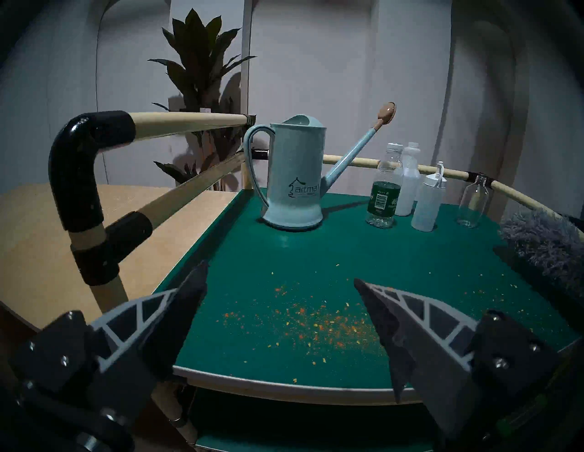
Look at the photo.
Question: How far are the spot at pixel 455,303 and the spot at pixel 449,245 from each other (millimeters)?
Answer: 200 mm.

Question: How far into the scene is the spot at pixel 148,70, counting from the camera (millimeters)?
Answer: 1414 mm.

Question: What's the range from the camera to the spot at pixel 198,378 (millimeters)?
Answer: 192 mm.

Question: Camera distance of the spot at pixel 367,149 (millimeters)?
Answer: 1436 mm.

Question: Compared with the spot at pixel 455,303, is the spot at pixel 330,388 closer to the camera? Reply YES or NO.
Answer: YES.

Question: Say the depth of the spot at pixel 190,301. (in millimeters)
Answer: 92 mm.

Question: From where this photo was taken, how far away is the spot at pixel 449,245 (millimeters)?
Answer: 443 mm.

